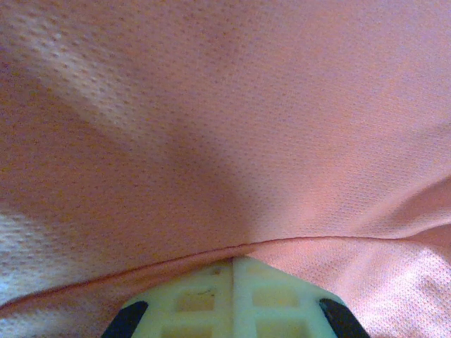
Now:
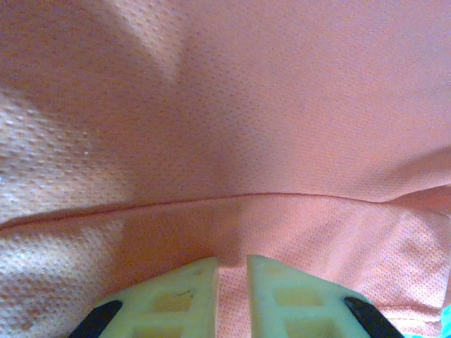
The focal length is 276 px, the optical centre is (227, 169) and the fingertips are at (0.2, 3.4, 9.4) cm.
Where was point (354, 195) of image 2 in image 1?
[360, 233]
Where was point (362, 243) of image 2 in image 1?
[373, 277]
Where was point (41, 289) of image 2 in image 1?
out of view
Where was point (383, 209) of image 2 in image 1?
[397, 245]
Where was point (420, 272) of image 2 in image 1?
[439, 313]
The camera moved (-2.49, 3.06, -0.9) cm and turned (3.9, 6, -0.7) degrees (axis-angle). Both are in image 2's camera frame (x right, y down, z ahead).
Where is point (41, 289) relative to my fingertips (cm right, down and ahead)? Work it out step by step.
Same point in image 1: out of view, so can't triangulate
Depth by eye ≈ 7.5 cm
Right of the camera = (x - centre x) × depth / focal length = (41 - 227) × 7.5 / 276 = -5.1 cm
Down from the camera = (y - centre y) × depth / focal length = (289 - 169) × 7.5 / 276 = 3.3 cm
Offset = (right, down, depth) - fingertips = (-5.1, 3.3, 7.5) - (0.2, 3.4, 9.4) = (-5.3, -0.1, -1.9) cm
Is that point where the fingertips would close? no
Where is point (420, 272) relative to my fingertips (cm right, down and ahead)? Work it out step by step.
Same point in image 1: (439, 313)
Lens distortion: small
Without the rotation = (439, 313) rotated by (-3.9, -6, 0.7) degrees = (401, 329)
Shift in y = 329 - 272 = 57 px
Pixels from centre = 329 - 169 = 160 px
Depth = (focal length × move down - pixels from centre × move ahead) / shift = (276 × 3.06 - 160 × (-0.9)) / 57 = (844.56 - (-144)) / 57 = 988.56 / 57 = 17.3 cm
Right of the camera ≈ 12.2 cm
Down from the camera ≈ 6.6 cm
Offset = (right, down, depth) - fingertips = (12.2, 6.6, 17.3) - (0.2, 3.4, 9.4) = (12.0, 3.2, 7.9) cm
Is that point where the fingertips would close? no
